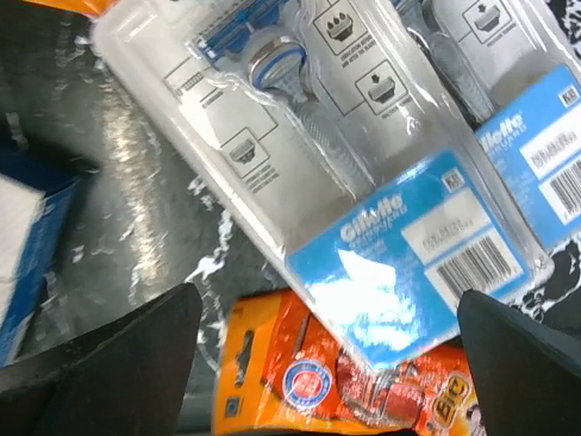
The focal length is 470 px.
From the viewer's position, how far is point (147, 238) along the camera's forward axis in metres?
0.233

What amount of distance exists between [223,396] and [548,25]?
0.224 metres

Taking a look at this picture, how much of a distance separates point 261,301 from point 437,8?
15.6cm

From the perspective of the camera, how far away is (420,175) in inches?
7.03

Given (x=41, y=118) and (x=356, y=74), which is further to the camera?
(x=41, y=118)

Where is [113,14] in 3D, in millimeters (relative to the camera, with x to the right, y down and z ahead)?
(-68, -79, 190)

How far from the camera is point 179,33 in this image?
0.189 m

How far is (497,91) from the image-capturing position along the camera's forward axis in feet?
0.675

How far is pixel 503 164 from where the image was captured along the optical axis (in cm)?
19.7

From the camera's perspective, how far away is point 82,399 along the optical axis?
8.4 cm

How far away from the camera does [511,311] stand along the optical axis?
0.113 meters

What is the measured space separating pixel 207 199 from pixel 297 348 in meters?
0.085

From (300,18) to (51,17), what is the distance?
0.105 m

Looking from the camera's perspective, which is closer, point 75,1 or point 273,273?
point 75,1

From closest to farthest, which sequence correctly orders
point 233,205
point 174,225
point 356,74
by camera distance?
point 356,74, point 233,205, point 174,225

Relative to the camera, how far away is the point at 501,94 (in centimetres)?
20.6

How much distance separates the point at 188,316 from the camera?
14.4 cm

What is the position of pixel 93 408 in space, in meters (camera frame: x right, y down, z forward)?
(-0.037, 0.035, 0.088)

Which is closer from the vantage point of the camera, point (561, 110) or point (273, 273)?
point (561, 110)

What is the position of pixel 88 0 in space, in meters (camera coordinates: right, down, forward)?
(-0.078, -0.084, 0.191)

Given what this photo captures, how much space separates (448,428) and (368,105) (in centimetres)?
17.1

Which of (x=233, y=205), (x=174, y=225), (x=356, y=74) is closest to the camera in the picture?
(x=356, y=74)

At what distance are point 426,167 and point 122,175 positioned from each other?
13.8 cm
